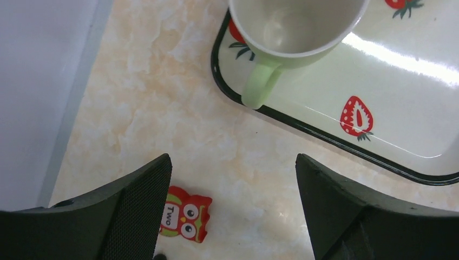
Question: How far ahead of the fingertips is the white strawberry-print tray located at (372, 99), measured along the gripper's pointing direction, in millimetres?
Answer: Around 86 millimetres

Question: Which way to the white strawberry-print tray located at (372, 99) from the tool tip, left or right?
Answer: Right

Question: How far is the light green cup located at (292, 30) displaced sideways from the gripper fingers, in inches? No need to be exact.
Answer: Right by 2 inches

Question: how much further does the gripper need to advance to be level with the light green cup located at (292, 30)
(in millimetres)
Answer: Around 144 millimetres

